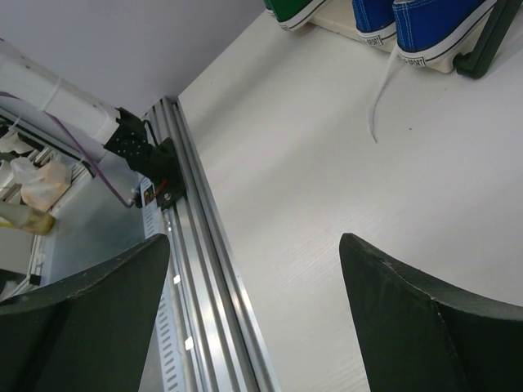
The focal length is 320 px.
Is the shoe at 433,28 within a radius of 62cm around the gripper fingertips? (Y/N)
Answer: Y
